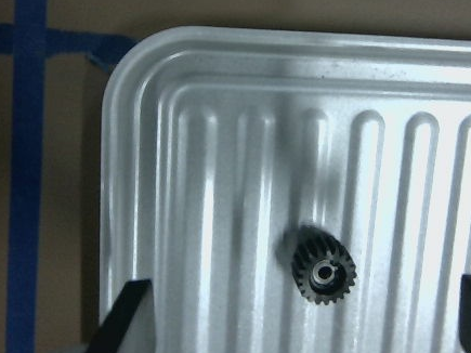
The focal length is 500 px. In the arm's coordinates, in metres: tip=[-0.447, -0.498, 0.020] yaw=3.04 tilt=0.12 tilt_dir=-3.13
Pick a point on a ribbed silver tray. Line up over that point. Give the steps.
Ribbed silver tray: at (448, 158)
Spot straight below the gripper: (293, 266)
Error right in the image ≈ 0.059 m
Error up in the image ≈ 0.035 m
Image right, in the arm's axes = (cos(yaw), sin(yaw)) = (cos(3.04), sin(3.04)) = (-0.995, 0.101)
Image up, in the arm's axes = (-sin(yaw), cos(yaw)) = (-0.101, -0.995)
Move = error right · image right + error up · image up = 0.059 · (-0.995, 0.101) + 0.035 · (-0.101, -0.995) = (-0.062, -0.029) m
New position = tip + move = (-0.447, -0.498) + (-0.062, -0.029) = (-0.509, -0.527) m
Length of the move = √((-0.062)² + (-0.029)²) = 0.068 m
Lined up already (within 0.02 m)? 0.068 ≥ 0.02, so no
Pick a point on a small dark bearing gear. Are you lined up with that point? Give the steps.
Small dark bearing gear: at (323, 266)
Spot straight below the gripper: (293, 266)
Error right in the image ≈ 0.010 m
Error up in the image ≈ 0.000 m
Image right, in the arm's axes = (cos(yaw), sin(yaw)) = (cos(3.04), sin(3.04)) = (-0.995, 0.101)
Image up, in the arm's axes = (-sin(yaw), cos(yaw)) = (-0.101, -0.995)
Move = error right · image right + error up · image up = 0.010 · (-0.995, 0.101) + 0.000 · (-0.101, -0.995) = (-0.010, 0.001) m
New position = tip + move = (-0.447, -0.498) + (-0.010, 0.001) = (-0.457, -0.497) m
Length of the move = √((-0.010)² + 0.001²) = 0.010 m
Lined up (within 0.02 m)? 0.010 < 0.02, so yes
